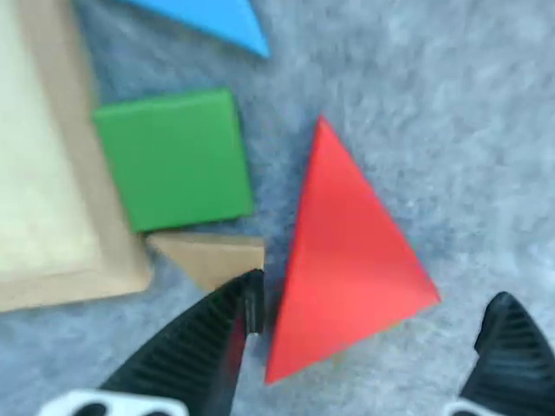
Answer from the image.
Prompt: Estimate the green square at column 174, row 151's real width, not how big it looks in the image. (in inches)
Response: 1.5 in

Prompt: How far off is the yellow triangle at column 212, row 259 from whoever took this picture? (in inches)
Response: 4.9 in

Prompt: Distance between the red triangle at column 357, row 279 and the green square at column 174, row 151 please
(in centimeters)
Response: 6.5 cm

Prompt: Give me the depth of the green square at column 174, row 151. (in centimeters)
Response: 10.5 cm

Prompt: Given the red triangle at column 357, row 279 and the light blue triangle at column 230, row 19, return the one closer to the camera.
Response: the light blue triangle

